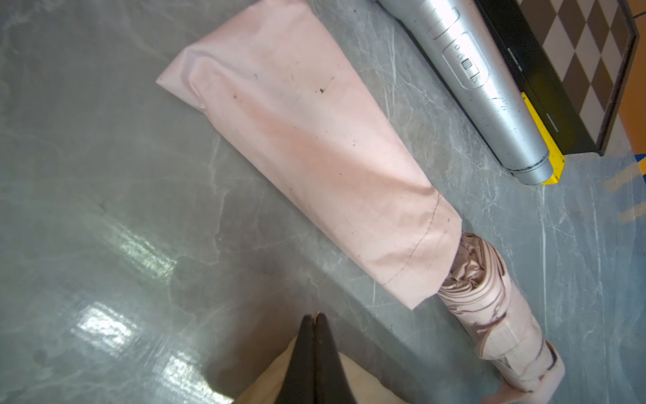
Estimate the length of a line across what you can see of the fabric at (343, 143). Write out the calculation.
Actual span ~ 17.4 cm
Opposite edges: (217, 29), (457, 246)
Apparent span = sqrt((457 - 217)**2 + (246 - 29)**2) = 324 px
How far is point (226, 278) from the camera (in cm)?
12.4
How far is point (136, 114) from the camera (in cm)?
10.9
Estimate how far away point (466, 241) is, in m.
0.16
